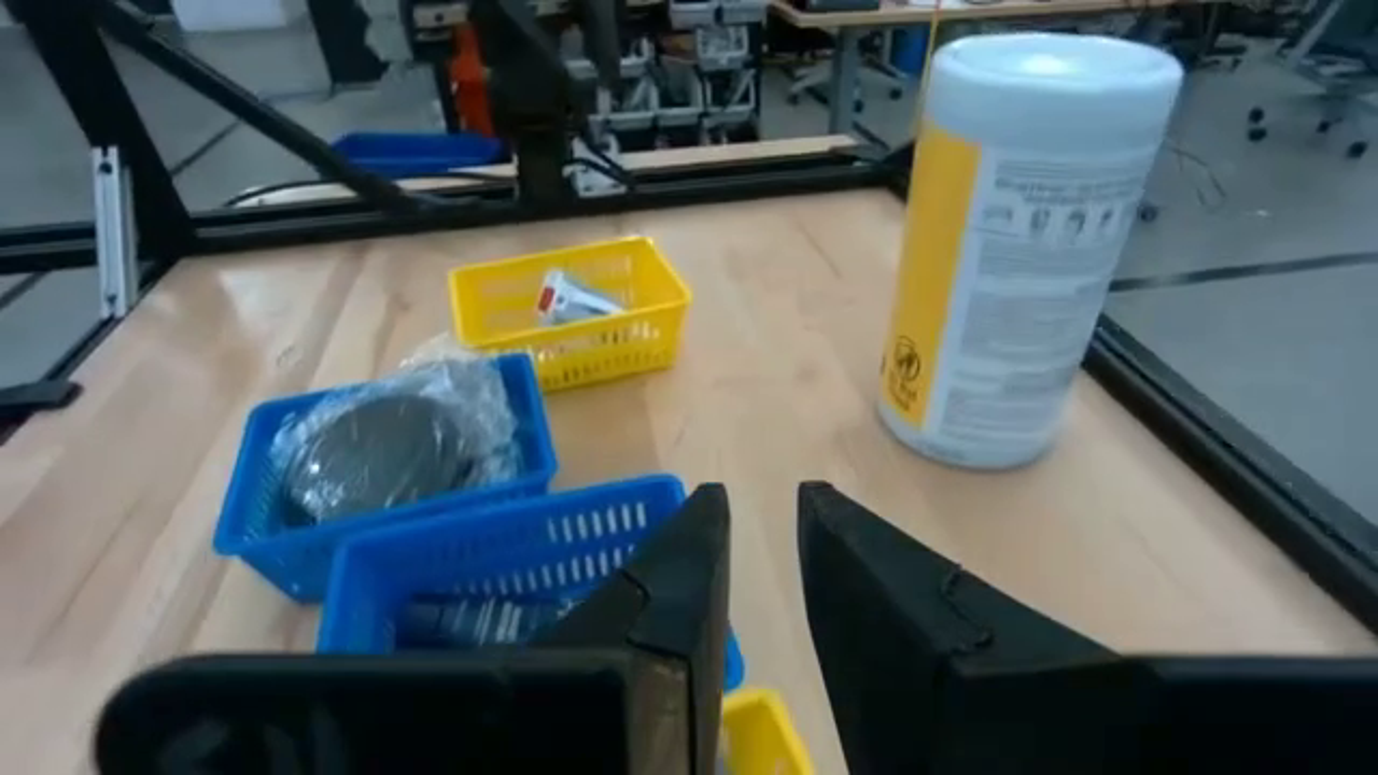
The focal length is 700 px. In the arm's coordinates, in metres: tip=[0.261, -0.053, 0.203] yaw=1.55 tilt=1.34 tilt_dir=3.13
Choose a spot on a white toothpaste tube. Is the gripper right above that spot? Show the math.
White toothpaste tube: pixel (567, 302)
Spot straight below the gripper: below the image
Gap right in the image ≈ -0.107 m
Gap up in the image ≈ 0.368 m
Image right, in the arm's axes = (cos(yaw), sin(yaw)) = (cos(1.55), sin(1.55)) = (0.021, 1.000)
Image up, in the arm's axes = (-sin(yaw), cos(yaw)) = (-1.000, 0.021)
Move = gap right × image right + gap up × image up = -0.107 × (0.021, 1.000) + 0.368 × (-1.000, 0.021) = (-0.370, -0.099) m
Goal = tip + move = (0.261, -0.053) + (-0.370, -0.099) = (-0.109, -0.152) m
Length of the move = √((-0.370)² + (-0.099)²) = 0.383 m
Lined up (within 0.02 m)? 0.383 ≥ 0.02, so no
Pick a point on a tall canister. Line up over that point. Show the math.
Tall canister: pixel (1049, 104)
Spot straight below the gripper: below the image
Gap right in the image ≈ 0.134 m
Gap up in the image ≈ 0.219 m
Image right, in the arm's axes = (cos(yaw), sin(yaw)) = (cos(1.55), sin(1.55)) = (0.021, 1.000)
Image up, in the arm's axes = (-sin(yaw), cos(yaw)) = (-1.000, 0.021)
Move = gap right × image right + gap up × image up = 0.134 × (0.021, 1.000) + 0.219 × (-1.000, 0.021) = (-0.216, 0.139) m
Goal = tip + move = (0.261, -0.053) + (-0.216, 0.139) = (0.045, 0.086) m
Length of the move = √((-0.216)² + 0.139²) = 0.257 m
Lined up to begin with (within 0.02 m)? 0.257 ≥ 0.02, so no
